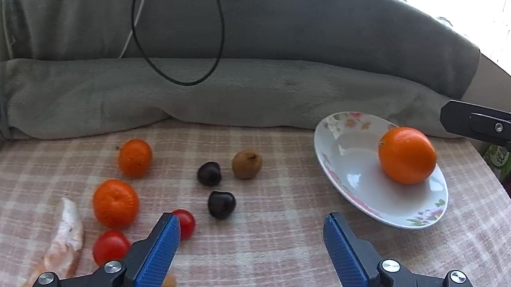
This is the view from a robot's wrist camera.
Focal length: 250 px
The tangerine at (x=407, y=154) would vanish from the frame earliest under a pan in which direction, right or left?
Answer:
Left.
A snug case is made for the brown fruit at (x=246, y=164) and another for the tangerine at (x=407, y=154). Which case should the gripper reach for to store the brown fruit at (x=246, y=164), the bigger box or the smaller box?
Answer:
The smaller box.
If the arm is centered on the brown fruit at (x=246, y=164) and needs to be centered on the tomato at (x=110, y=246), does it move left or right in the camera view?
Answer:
Left.
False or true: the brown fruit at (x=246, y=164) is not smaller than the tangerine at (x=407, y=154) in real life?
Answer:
False.
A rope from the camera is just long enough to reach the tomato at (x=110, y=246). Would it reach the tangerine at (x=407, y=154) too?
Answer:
No.
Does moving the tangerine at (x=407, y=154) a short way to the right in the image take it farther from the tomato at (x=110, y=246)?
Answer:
Yes.
